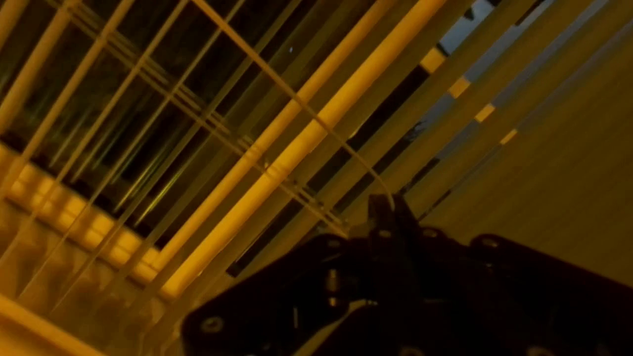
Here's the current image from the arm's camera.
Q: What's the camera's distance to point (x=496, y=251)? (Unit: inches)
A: 4.5 inches
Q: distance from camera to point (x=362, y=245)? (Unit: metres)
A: 0.127 metres
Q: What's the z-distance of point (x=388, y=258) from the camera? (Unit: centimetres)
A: 10.4 centimetres
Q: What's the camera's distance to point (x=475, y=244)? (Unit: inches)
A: 4.7 inches
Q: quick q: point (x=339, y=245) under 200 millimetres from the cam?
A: yes
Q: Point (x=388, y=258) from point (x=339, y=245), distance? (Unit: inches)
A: 0.8 inches
